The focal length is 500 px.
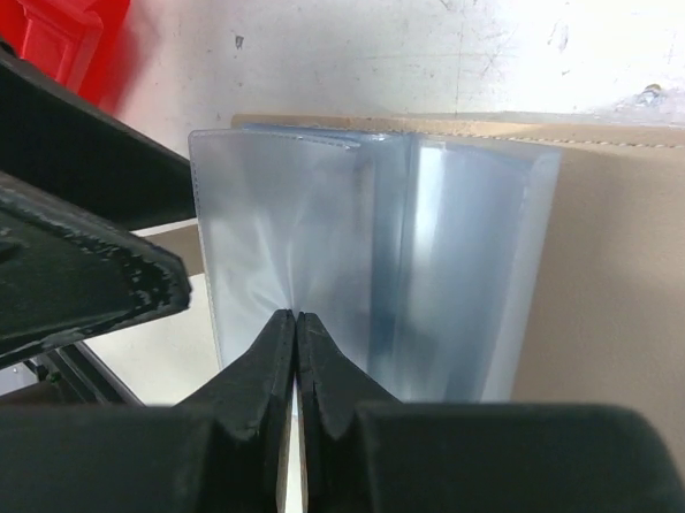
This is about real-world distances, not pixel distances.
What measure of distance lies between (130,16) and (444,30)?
17.4 centimetres

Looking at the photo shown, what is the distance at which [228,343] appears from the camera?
15.6 cm

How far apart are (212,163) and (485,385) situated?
3.87 inches

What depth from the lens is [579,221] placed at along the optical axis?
0.361ft

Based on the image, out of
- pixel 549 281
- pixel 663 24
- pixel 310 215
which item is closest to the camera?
pixel 663 24

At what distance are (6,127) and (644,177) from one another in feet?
0.56

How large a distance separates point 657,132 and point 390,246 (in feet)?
0.22

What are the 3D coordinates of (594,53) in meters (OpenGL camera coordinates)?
(0.049, 0.040, -0.101)

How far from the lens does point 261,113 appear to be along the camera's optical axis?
0.580ft

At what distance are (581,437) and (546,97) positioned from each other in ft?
0.30

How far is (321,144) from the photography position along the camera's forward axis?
0.14 metres

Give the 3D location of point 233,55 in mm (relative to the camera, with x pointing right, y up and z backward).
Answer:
(-40, 74, -181)

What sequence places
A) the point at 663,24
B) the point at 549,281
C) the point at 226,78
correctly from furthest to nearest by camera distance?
the point at 226,78, the point at 549,281, the point at 663,24

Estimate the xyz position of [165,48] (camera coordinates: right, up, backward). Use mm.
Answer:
(-78, 91, -213)

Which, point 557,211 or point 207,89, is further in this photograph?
point 207,89

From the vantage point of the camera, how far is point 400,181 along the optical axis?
0.450 ft

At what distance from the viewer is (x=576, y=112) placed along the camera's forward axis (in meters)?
0.11

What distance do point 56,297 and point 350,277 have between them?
0.250ft

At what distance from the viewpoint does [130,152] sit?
0.16 metres

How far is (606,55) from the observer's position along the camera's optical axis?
0.328 feet

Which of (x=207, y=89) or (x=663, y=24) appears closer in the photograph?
(x=663, y=24)

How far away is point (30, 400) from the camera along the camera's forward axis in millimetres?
410

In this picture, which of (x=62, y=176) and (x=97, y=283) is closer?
(x=97, y=283)
